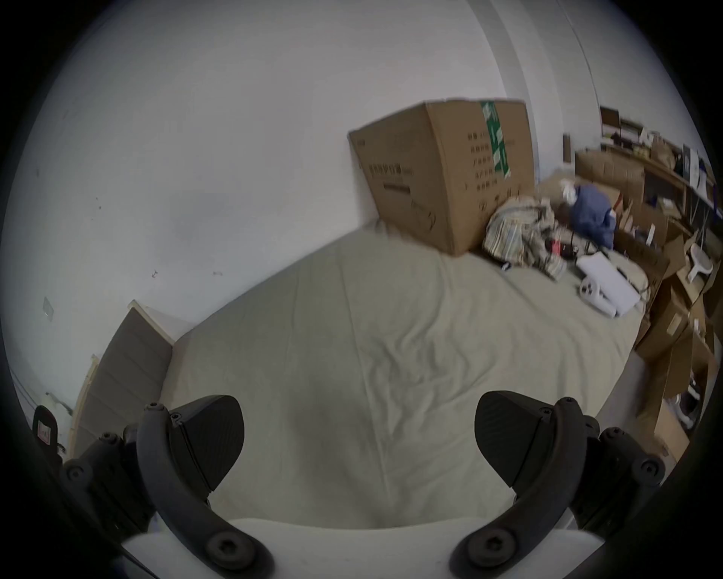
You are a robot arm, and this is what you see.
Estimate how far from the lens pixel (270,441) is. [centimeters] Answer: 40.1 cm
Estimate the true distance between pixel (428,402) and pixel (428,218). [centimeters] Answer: 59.2 cm
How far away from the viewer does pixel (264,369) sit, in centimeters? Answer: 58.5 cm
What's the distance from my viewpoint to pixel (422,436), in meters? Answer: 0.328 m
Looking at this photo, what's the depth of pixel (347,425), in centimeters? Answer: 39.1 cm
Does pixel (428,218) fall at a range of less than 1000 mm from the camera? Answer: yes
